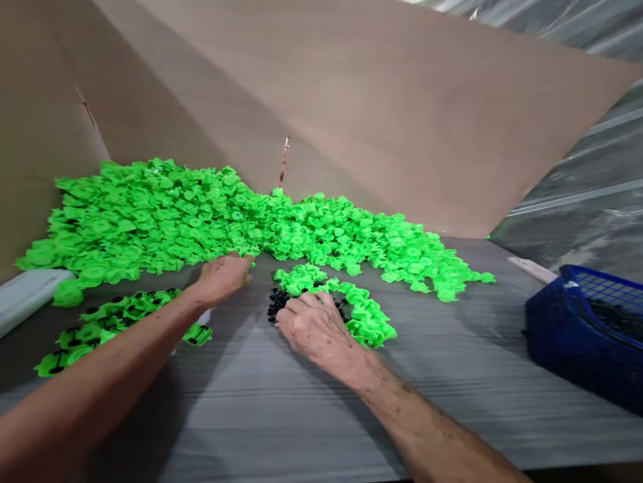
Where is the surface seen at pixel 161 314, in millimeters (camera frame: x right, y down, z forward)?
(-185, 112, 217)

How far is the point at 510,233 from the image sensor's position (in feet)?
3.08

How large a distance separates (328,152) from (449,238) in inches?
22.34

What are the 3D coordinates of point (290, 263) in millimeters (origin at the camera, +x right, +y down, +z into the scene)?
(-76, 71, 502)

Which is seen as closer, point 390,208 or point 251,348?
point 251,348

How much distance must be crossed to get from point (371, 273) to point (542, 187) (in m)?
0.74

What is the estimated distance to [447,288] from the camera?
0.52 meters

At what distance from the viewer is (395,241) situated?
0.56 m

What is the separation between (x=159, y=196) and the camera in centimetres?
41.8

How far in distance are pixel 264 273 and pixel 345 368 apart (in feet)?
0.87

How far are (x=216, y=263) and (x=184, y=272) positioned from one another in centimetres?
12.2

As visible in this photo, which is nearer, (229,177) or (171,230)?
(171,230)

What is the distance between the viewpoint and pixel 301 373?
0.28 m

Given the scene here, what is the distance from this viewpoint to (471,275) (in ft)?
2.01

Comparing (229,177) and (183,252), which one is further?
(229,177)

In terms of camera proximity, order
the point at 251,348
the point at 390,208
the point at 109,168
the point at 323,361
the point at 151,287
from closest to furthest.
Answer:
the point at 323,361 → the point at 251,348 → the point at 151,287 → the point at 109,168 → the point at 390,208

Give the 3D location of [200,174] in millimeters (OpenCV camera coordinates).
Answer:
(-269, -197, 435)

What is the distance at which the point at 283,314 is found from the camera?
0.29 metres

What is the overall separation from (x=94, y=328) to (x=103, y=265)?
0.486 feet

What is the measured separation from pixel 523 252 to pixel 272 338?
99.0 centimetres

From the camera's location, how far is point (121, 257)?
0.33 metres

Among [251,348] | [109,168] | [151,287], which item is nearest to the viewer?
[251,348]

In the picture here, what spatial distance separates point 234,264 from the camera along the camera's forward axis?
325mm
